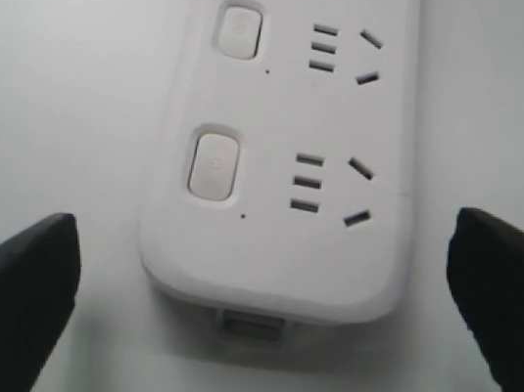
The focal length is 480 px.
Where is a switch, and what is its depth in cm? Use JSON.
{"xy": [214, 167], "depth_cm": 12.4}
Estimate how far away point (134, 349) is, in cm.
13.5
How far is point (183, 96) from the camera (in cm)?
13.0
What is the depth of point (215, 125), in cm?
12.8
